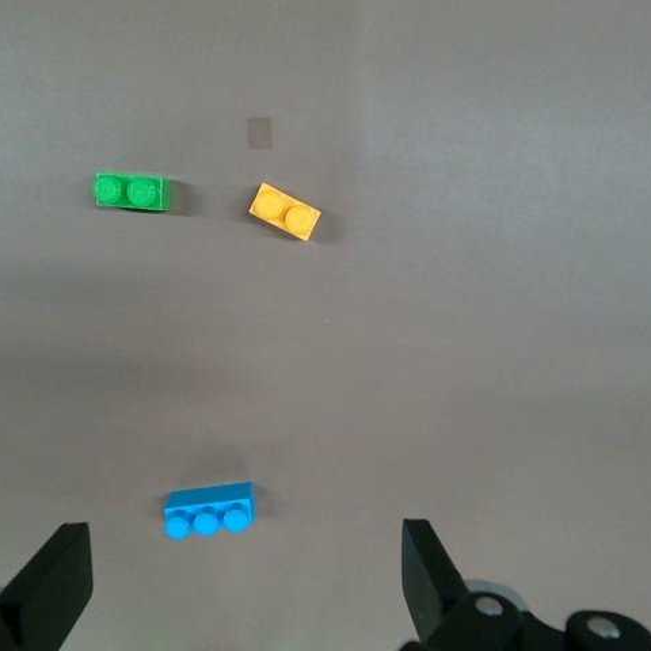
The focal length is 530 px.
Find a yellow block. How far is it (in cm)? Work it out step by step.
Position in the image: (273, 206)
Edge pixels: (255, 197), (313, 226)
Size in the image = √((313 - 255)² + (226 - 197)²) = 65 px
Real size ≈ 6.1 cm
Distance from the camera = focal length · real size / size in the image = 530 · 6.1 / 65 = 49.7 cm
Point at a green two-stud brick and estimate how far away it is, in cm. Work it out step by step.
Position in the image: (120, 190)
Edge pixels: (93, 187), (170, 195)
Size in the image = √((170 - 93)² + (195 - 187)²) = 77 px
Real size ≈ 7.1 cm
Distance from the camera = focal length · real size / size in the image = 530 · 7.1 / 77 = 48.9 cm
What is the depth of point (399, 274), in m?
0.550
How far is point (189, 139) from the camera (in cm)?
52.2
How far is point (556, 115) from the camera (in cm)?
51.3
